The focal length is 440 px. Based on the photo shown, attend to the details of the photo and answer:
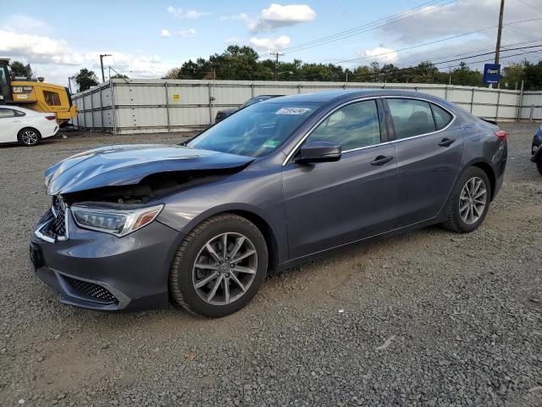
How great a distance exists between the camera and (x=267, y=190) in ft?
10.3

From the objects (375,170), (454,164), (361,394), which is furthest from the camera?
(454,164)

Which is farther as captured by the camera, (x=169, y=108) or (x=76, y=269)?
(x=169, y=108)

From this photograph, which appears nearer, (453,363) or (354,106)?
(453,363)

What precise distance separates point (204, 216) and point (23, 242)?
2.94 metres

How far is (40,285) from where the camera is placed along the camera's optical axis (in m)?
3.65

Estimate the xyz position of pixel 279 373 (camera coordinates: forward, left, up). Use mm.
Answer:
(2500, -46, -974)

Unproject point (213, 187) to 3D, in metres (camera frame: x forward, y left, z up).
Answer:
(2.95, 0.39, 0.11)

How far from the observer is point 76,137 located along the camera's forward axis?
2150 centimetres

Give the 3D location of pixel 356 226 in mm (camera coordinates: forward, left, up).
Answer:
(3668, -717, -196)

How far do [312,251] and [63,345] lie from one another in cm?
186

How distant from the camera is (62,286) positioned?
285 centimetres

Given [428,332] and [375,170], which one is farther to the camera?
[375,170]

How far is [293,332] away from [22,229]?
12.9ft

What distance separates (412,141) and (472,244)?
1.32 metres

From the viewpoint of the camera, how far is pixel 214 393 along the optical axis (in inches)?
92.2

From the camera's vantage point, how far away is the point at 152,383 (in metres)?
2.44

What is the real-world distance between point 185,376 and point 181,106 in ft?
70.1

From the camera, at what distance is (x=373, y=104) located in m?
3.95

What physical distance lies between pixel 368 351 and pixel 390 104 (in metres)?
2.35

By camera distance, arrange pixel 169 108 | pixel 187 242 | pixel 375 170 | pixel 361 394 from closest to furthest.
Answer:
pixel 361 394 → pixel 187 242 → pixel 375 170 → pixel 169 108

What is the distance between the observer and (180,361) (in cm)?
263

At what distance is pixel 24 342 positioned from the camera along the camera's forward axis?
2840mm
